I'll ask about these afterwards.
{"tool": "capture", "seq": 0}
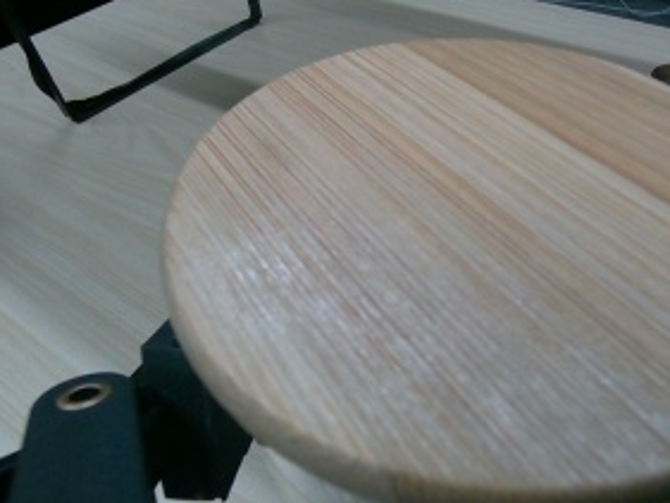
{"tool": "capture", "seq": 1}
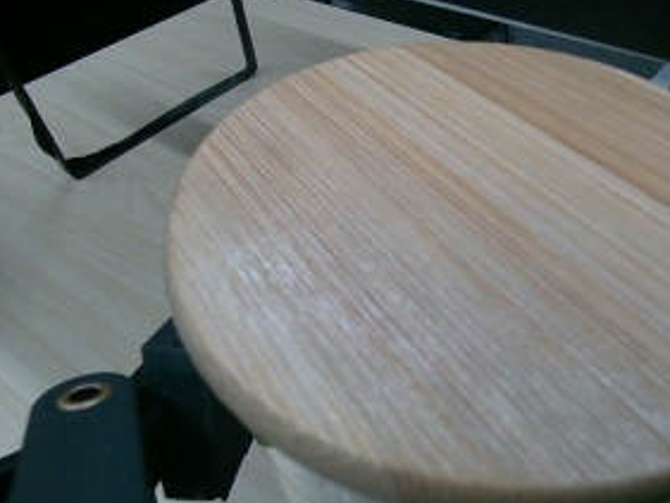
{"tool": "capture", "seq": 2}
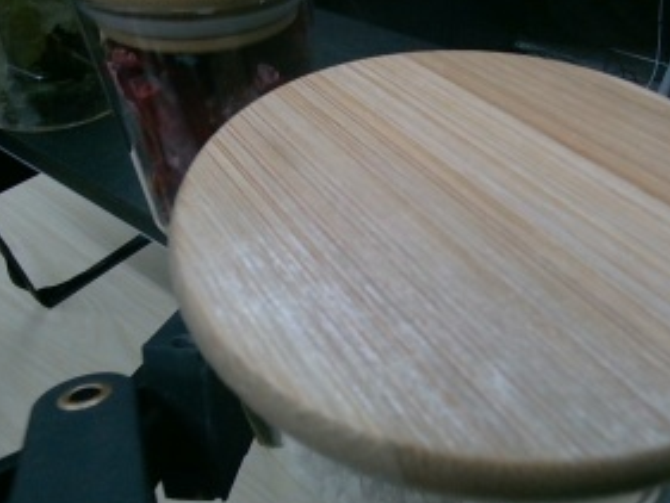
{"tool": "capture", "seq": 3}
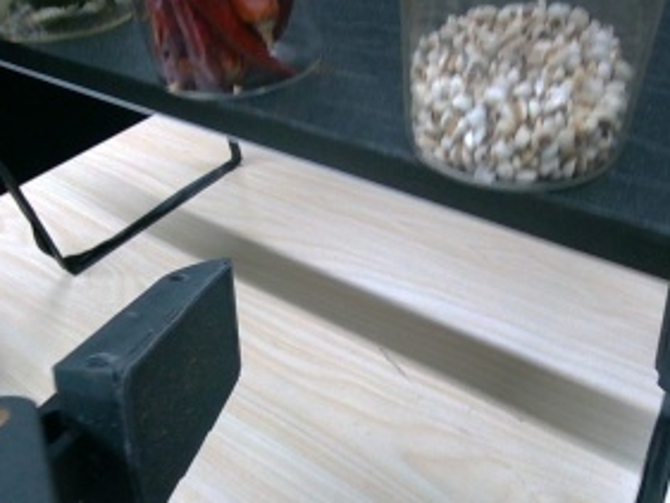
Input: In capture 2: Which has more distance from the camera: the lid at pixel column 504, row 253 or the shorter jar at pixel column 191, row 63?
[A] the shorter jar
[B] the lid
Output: A
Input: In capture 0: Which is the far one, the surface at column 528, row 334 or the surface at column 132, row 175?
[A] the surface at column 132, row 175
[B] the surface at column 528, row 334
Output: A
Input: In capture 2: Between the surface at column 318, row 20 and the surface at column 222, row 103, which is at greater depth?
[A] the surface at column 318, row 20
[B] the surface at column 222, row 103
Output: A
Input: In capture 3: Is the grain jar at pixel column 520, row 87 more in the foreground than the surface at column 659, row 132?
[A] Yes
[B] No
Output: A
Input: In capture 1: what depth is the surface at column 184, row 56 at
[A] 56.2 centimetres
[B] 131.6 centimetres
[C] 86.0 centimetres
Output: A
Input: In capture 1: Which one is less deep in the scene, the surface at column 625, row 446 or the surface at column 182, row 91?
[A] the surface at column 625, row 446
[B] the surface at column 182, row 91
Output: A
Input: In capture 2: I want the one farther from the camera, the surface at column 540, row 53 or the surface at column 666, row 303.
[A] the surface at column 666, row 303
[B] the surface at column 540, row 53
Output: B
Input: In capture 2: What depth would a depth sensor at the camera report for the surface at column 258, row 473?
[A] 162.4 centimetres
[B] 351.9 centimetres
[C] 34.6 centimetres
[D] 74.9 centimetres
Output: C
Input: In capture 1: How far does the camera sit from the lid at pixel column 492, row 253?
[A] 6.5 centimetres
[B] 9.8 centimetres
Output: A
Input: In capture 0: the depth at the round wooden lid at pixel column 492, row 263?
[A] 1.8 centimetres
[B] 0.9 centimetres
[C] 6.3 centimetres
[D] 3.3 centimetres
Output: C
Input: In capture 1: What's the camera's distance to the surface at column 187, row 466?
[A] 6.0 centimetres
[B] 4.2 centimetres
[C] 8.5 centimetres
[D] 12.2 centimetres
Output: C
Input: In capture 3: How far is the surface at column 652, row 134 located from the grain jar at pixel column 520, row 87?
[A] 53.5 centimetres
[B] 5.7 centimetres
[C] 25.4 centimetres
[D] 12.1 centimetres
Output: B
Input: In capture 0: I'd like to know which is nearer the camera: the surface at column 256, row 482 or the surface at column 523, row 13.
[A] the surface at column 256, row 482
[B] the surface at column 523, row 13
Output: A
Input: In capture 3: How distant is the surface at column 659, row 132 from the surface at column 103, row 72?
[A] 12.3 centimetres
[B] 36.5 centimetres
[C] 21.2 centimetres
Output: C
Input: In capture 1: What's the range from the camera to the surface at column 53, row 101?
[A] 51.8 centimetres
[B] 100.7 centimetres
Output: A
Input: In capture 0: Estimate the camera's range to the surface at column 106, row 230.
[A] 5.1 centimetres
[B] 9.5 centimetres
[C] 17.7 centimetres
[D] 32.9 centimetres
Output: D
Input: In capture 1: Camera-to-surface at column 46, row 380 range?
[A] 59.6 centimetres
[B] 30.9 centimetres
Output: B
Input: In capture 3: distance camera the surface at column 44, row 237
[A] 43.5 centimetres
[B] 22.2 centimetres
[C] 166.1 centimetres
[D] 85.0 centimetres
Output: A
